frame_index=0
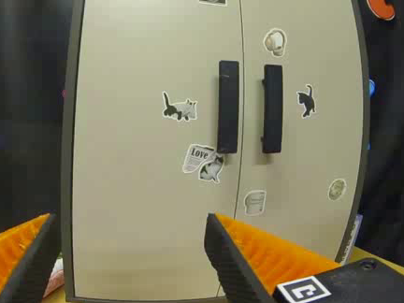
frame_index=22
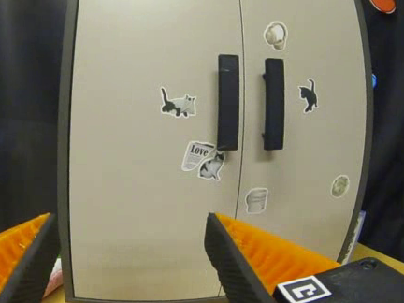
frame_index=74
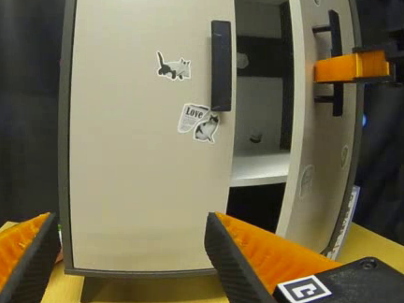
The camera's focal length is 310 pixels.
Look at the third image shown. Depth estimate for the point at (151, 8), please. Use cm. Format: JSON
{"answer_cm": 37.8}

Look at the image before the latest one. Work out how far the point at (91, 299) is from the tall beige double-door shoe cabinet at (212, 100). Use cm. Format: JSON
{"answer_cm": 42.6}

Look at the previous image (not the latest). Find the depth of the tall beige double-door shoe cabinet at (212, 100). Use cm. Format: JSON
{"answer_cm": 41.3}

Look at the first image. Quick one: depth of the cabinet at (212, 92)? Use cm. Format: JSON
{"answer_cm": 42.2}

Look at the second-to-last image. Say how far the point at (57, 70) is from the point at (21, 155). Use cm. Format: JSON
{"answer_cm": 30.8}

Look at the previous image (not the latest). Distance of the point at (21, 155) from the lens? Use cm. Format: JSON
{"answer_cm": 75.1}

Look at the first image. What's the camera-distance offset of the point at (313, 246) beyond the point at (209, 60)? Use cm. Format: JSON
{"answer_cm": 10.0}

